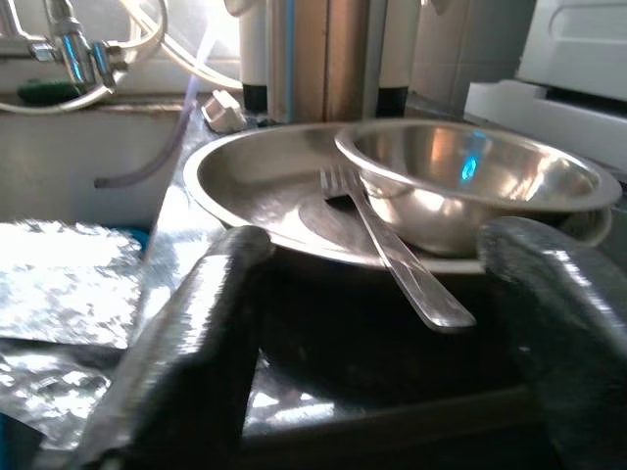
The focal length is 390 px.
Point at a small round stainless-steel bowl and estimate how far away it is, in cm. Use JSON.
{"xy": [468, 164], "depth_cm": 21.1}
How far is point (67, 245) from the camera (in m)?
0.15
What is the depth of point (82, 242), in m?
0.15
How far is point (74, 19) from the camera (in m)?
0.34
